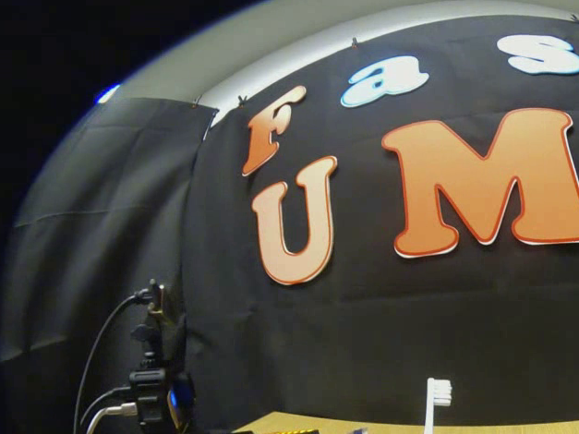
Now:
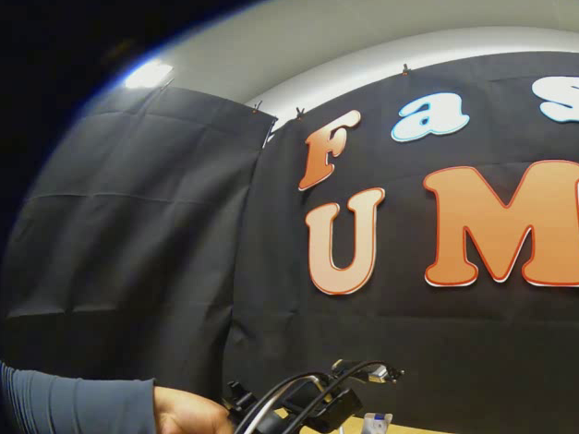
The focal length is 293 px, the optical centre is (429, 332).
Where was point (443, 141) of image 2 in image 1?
[401, 100]
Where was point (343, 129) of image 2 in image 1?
[287, 106]
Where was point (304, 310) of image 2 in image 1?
[262, 307]
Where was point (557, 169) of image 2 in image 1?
[537, 116]
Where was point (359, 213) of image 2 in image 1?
[310, 187]
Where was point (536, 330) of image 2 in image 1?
[536, 297]
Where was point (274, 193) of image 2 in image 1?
[217, 184]
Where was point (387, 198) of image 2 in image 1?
[340, 166]
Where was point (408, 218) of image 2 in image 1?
[367, 184]
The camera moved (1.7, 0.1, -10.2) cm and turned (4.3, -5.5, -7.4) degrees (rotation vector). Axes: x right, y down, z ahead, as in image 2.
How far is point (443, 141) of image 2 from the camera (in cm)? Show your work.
Same point in image 1: (401, 100)
Lens distortion: too large to triangulate
Depth ≈ 57.8 cm
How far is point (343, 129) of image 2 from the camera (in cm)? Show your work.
Same point in image 1: (287, 106)
Lens distortion: too large to triangulate
Depth ≈ 70.6 cm
